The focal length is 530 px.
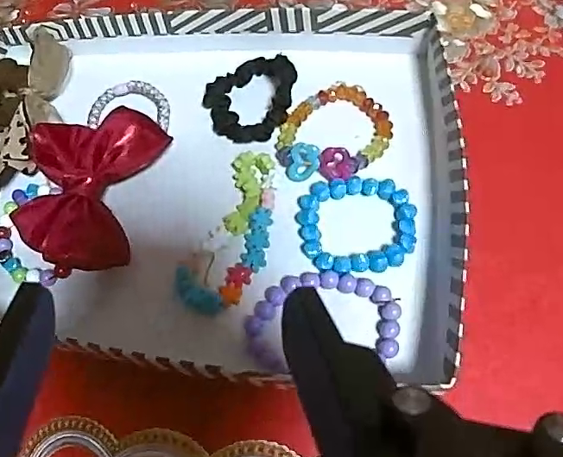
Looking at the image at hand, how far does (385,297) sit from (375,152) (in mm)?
90

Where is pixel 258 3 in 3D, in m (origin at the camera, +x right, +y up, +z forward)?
(-0.013, 0.175, 0.387)

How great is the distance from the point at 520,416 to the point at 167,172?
240 millimetres

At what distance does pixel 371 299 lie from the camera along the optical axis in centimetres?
25.9

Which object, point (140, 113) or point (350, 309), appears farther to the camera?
point (140, 113)

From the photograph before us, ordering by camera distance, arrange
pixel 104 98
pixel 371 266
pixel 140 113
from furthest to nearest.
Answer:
pixel 104 98
pixel 140 113
pixel 371 266

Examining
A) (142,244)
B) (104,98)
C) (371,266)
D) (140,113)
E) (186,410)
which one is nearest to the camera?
(186,410)

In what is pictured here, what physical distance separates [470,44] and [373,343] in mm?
223

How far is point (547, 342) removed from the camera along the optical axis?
9.54 inches

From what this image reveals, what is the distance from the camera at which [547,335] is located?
244mm

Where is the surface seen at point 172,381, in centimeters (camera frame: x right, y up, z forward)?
(-5.1, -7.7, 25.1)

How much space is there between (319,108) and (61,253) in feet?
0.578

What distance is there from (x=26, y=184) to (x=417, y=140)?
0.248 m

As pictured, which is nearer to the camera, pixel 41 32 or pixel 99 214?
pixel 99 214

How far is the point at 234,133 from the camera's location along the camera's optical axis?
31.5 cm

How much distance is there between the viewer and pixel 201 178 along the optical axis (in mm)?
306

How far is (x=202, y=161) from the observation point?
31.2 cm

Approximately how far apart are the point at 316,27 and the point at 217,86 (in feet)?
0.254

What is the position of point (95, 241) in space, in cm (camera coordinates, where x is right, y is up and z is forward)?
(-9.7, -0.8, 26.7)

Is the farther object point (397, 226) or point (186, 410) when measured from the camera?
point (397, 226)

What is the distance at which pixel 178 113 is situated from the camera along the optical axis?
13.08 inches

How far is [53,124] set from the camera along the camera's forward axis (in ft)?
0.971

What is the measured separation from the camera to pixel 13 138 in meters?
0.298
